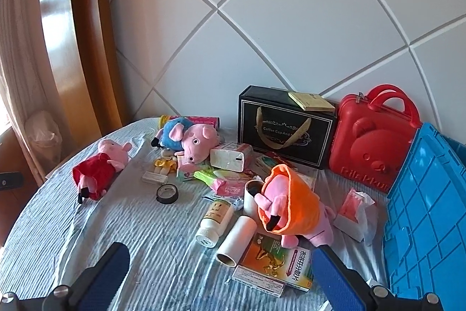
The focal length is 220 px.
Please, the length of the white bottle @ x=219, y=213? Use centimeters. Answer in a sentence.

I'd say 10.7 centimetres.

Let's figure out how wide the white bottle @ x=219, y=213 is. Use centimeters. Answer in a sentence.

My estimate is 4.9 centimetres.

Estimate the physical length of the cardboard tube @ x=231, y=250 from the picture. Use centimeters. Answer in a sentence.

It's 10.8 centimetres long.

